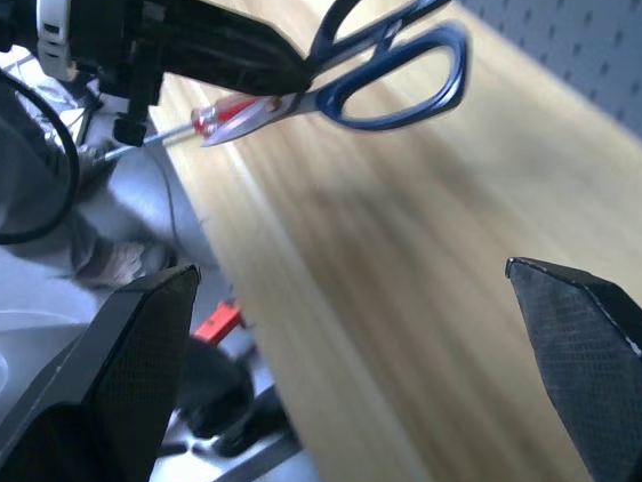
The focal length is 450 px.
Please tell me the depth of point (170, 150) as seen from the camera.
Answer: The depth is 370 mm.
What is the depth value of point (96, 478)?
Answer: It's about 66 mm away.
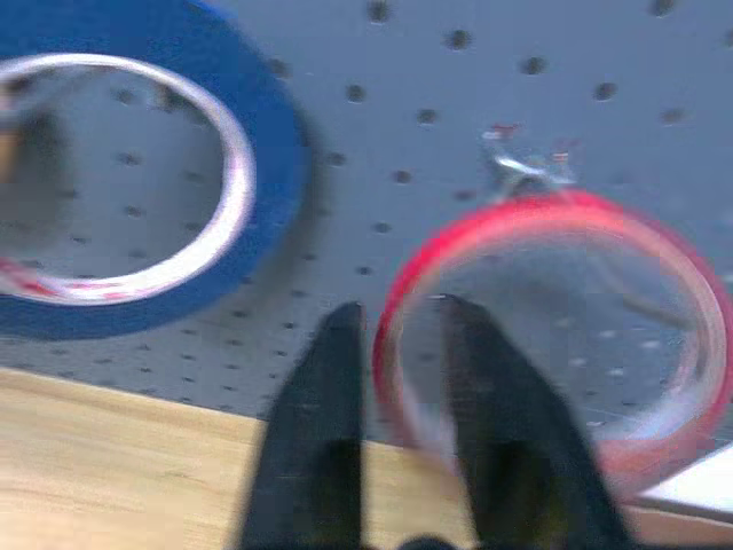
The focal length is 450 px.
Please tell me the depth of the red tape at (550, 322) as seen from the camera.
Answer: The depth is 197 mm.
What is the depth value of point (726, 171)?
Answer: It's about 155 mm away.
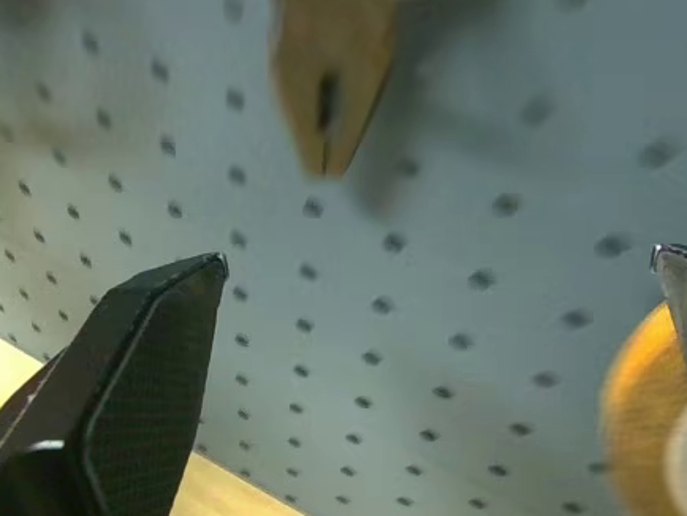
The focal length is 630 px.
Please tell me the depth of point (591, 472) as seen from the camera.
Answer: The depth is 190 mm.
What is the depth value of point (656, 121)?
Answer: It's about 121 mm away.
